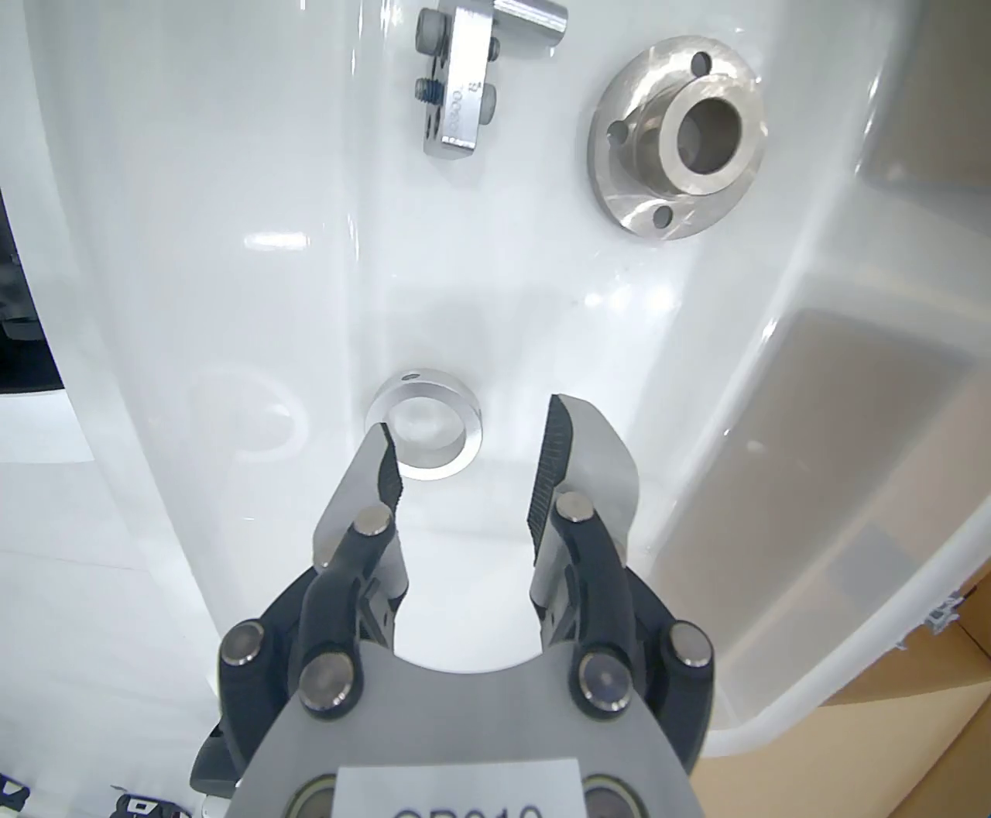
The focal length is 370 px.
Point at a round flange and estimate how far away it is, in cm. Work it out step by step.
Position in the image: (679, 128)
Opposite edges: (609, 214), (744, 62)
Apparent size = sqrt((744 - 609)^2 + (214 - 62)^2) = 203 px
True size: about 6.3 cm
Distance from the camera = focal length * true size / apparent size = 370 * 6.3 / 203 = 11.5 cm
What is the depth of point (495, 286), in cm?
14.6
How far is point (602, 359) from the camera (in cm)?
16.1
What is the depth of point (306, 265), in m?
0.139
